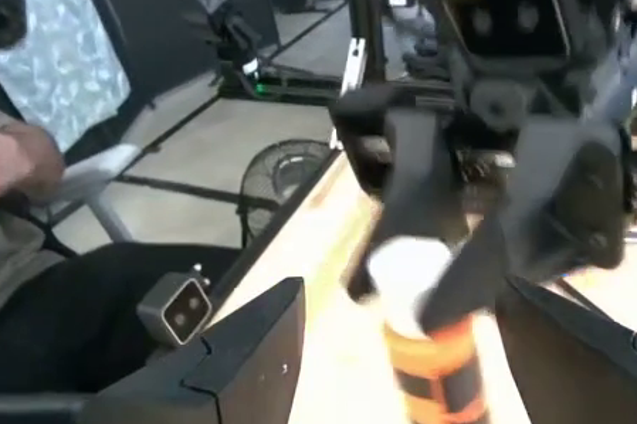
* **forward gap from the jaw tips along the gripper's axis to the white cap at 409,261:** 40 mm
